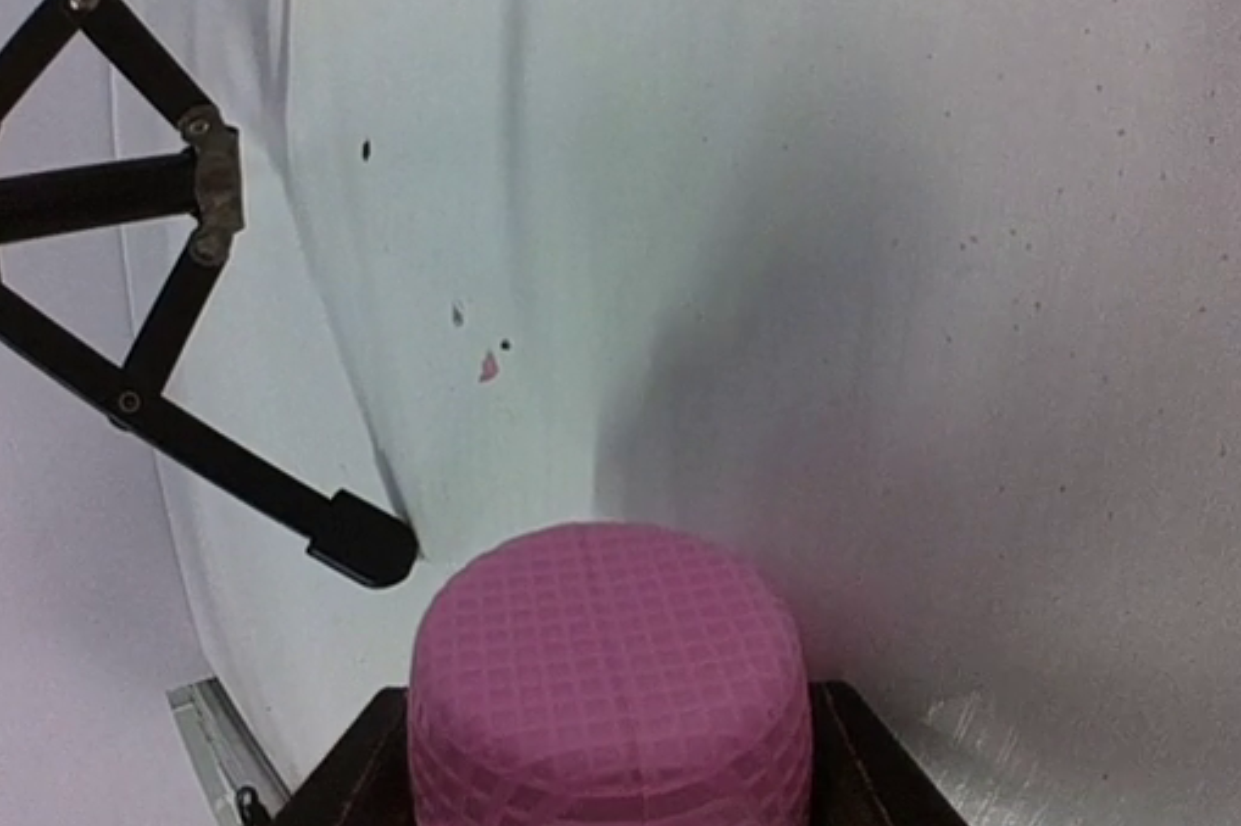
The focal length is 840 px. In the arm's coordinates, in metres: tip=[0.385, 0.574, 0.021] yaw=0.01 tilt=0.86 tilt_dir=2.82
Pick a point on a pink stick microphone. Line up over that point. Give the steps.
Pink stick microphone: pixel (605, 659)
Going straight down, the gripper lands at: (724, 665)
Error right in the image: about 0.012 m, ignoring height (the point only appears left of the landing spot because of the viewpoint)
Error up in the image: about 0.024 m
Image right, in the arm's axes = (cos(yaw), sin(yaw)) = (cos(0.01), sin(0.01)) = (1.000, 0.010)
Image up, in the arm's axes = (-sin(yaw), cos(yaw)) = (-0.010, 1.000)
Move = error right * image right + error up * image up = 0.012 * (1.000, 0.010) + 0.024 * (-0.010, 1.000) = (0.012, 0.024) m
New position = tip + move = (0.385, 0.574) + (0.012, 0.024) = (0.397, 0.598) m
Length of the move = sqrt(0.012^2 + 0.024^2) = 0.027 m
Lined up to begin with (within 0.02 m)? 0.027 >= 0.02, so no
